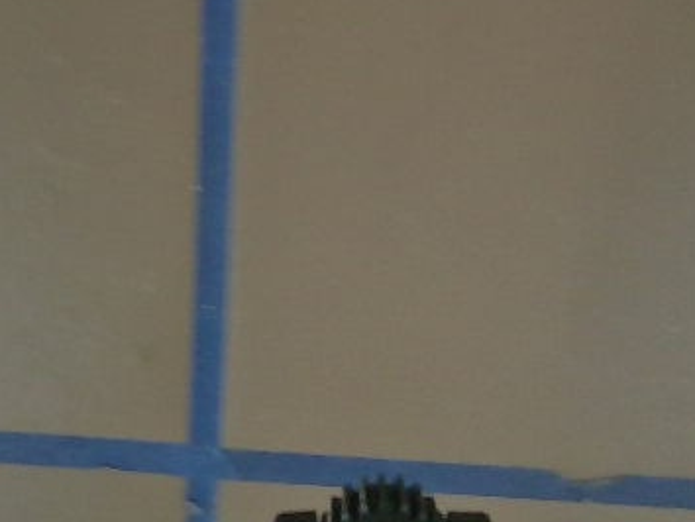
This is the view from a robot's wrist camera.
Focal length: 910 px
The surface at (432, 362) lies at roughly 0.27 m from the camera.
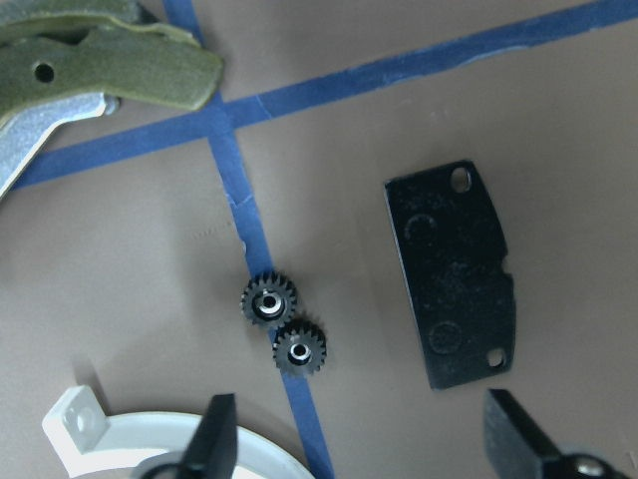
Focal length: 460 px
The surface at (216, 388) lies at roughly 0.20 m from the camera.
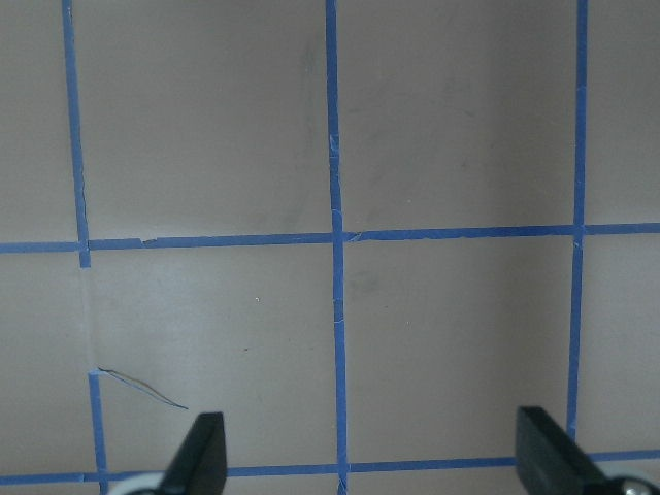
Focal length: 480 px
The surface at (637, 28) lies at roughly 0.45 m from the camera.
